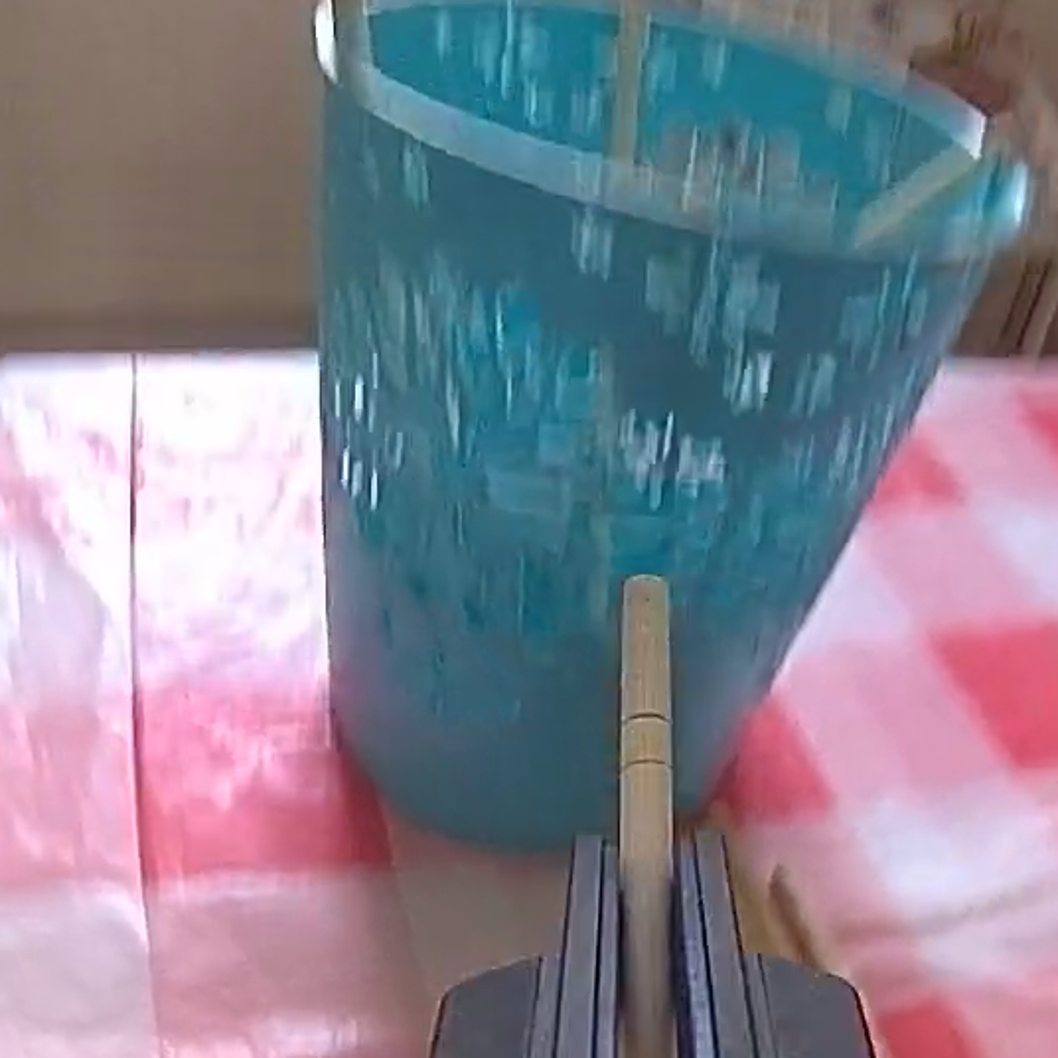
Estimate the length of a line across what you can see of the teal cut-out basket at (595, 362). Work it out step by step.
True size: about 10.5 cm
Edge pixels: (323, 413), (918, 405)
Apparent size = sqrt((918 - 323)^2 + (413 - 405)^2) = 595 px
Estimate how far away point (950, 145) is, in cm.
22.9
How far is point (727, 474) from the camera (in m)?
0.192
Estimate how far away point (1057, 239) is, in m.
1.000
